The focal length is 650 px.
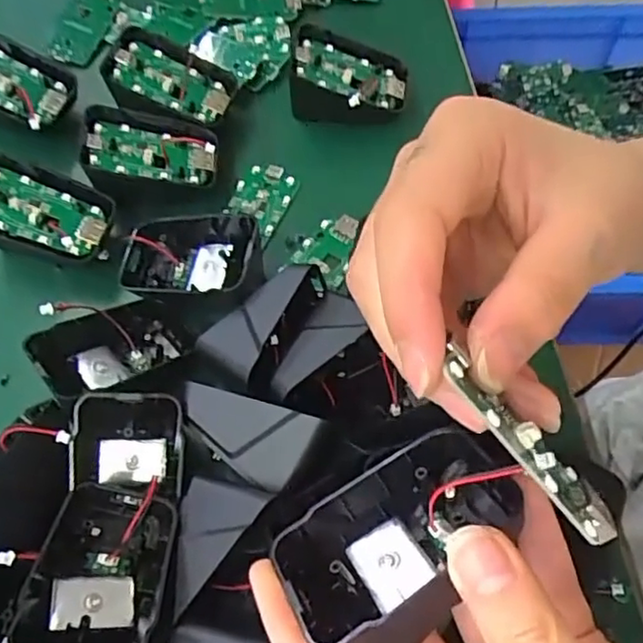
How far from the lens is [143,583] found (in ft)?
0.798

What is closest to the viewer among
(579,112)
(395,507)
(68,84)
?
(395,507)

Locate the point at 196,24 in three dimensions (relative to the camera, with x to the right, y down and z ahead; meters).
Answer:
(-0.078, -0.187, 0.419)

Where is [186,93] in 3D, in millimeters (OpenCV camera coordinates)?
(-77, -130, 378)

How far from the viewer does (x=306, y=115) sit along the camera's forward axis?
0.400 m

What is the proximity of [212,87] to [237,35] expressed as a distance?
0.187ft

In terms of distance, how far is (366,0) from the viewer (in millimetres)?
442

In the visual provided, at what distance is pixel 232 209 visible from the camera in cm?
36.3

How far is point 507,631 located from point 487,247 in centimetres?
11.8

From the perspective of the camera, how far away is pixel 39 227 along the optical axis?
0.333 m

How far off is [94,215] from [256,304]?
0.110 m

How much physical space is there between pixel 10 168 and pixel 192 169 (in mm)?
91

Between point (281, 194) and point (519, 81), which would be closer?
point (281, 194)

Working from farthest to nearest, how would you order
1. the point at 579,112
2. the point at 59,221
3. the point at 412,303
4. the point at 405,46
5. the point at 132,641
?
the point at 579,112
the point at 405,46
the point at 59,221
the point at 132,641
the point at 412,303

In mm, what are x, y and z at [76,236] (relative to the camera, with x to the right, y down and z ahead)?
(-124, -43, 333)

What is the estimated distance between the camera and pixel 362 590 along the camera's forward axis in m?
0.182

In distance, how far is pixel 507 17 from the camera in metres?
0.785

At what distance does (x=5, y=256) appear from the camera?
35.1 centimetres

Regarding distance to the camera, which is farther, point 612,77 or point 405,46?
point 612,77

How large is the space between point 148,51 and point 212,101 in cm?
4.5

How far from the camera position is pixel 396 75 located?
38.5 cm

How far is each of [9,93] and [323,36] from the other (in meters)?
0.182

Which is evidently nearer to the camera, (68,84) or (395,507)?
(395,507)
